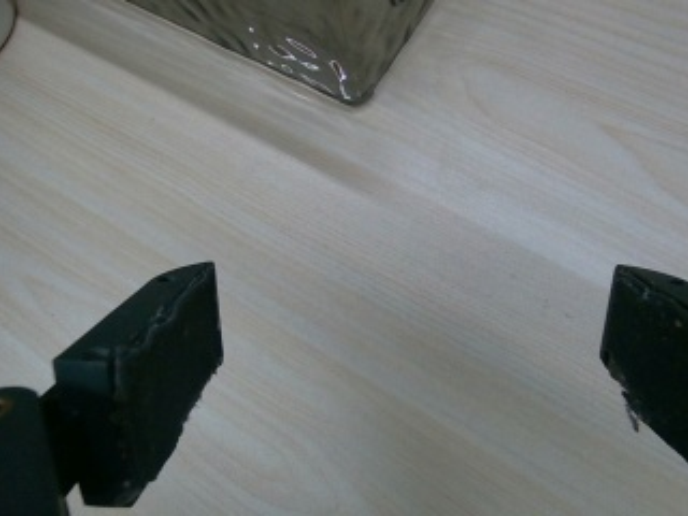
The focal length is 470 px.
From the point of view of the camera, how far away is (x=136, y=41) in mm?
260

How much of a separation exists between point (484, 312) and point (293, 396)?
8.6 centimetres

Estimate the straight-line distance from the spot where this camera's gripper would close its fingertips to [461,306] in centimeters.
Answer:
8.9

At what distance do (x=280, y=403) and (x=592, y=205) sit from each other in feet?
0.514

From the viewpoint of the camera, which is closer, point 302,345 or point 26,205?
point 302,345

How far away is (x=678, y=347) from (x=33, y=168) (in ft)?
0.923

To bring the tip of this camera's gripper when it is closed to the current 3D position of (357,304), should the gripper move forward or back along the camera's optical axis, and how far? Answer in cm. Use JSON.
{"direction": "forward", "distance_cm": 8.8}

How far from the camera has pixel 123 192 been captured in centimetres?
23.4

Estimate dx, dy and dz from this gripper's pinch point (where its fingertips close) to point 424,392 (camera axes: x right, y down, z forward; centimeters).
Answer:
(1.8, 4.7, 7.4)

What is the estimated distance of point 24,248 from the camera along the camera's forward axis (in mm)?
234

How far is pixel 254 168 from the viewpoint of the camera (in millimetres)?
227

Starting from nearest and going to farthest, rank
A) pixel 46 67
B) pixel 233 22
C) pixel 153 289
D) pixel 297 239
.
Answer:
pixel 153 289
pixel 297 239
pixel 233 22
pixel 46 67

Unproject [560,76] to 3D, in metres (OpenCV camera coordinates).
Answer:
(0.103, -0.086, 0.216)

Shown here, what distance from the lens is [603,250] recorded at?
0.190 metres

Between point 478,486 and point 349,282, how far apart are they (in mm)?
95

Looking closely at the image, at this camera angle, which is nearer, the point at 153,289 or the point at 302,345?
the point at 153,289

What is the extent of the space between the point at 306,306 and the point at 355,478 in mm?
72

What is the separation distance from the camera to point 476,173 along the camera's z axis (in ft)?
0.684

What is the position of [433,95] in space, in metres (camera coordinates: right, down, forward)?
(0.043, -0.078, 0.223)

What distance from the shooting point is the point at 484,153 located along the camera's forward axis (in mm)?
211

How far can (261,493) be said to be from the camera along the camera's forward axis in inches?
7.29

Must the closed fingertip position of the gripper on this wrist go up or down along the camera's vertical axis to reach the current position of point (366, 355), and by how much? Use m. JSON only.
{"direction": "down", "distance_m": 0.034}

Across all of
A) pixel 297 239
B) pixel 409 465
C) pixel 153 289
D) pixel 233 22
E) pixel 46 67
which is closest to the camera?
pixel 153 289

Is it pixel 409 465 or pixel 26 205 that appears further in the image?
pixel 26 205

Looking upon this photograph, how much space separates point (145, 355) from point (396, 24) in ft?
0.660

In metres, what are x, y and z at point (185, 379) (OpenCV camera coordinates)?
(-0.028, 0.021, 0.084)

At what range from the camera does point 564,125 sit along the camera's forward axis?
8.20 inches
